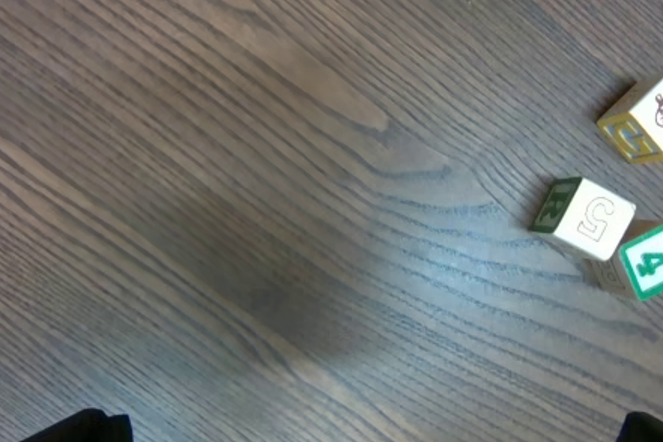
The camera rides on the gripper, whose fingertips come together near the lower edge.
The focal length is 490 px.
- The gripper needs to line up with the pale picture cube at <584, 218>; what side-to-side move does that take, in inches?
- Seen from the wrist camera, the pale picture cube at <584, 218> is offset from the fingertips by 4.2 in to the right.
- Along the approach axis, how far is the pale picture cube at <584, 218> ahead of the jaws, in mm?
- The fingertips would draw level with the pale picture cube at <584, 218> after a forward move of 142 mm.
